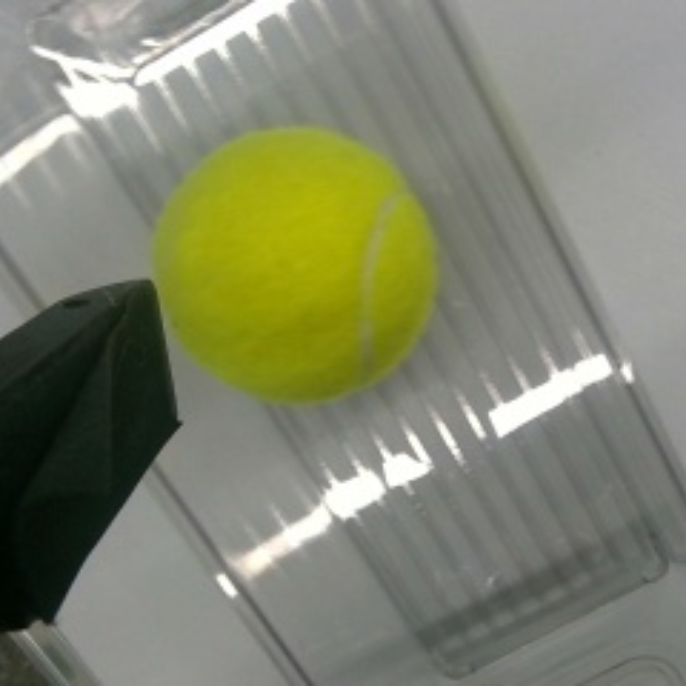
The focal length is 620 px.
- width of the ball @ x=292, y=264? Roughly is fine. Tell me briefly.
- Somewhere near 68 millimeters.
